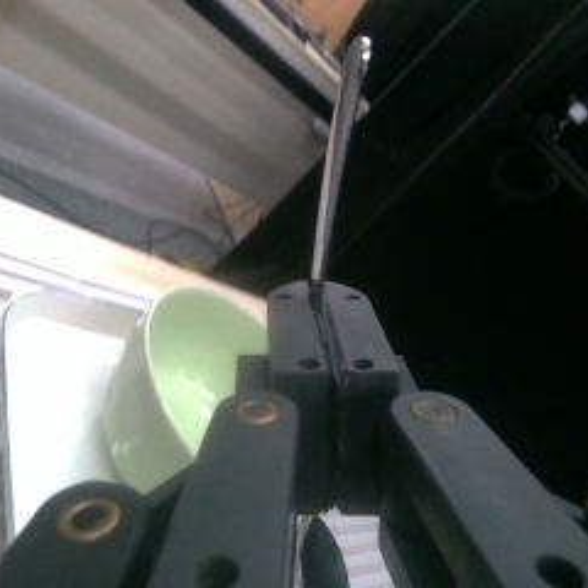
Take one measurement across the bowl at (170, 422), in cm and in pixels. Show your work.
Actual size ~ 10.4 cm
Edge pixels: (116, 465), (229, 296)
Size in pixels = sqrt((229 - 116)**2 + (465 - 296)**2) = 203 px
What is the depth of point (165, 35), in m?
1.34
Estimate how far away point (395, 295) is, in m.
1.50
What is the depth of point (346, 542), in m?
0.35
